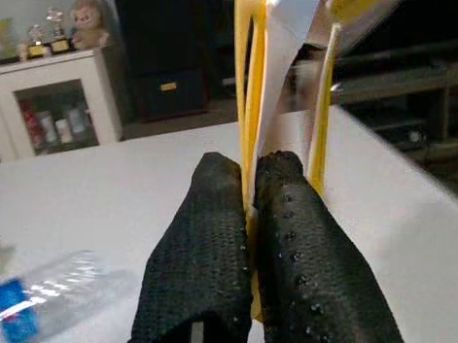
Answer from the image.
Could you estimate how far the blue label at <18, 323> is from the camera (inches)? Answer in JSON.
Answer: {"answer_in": 12.7}
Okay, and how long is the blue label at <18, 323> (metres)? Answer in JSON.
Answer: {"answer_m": 0.054}
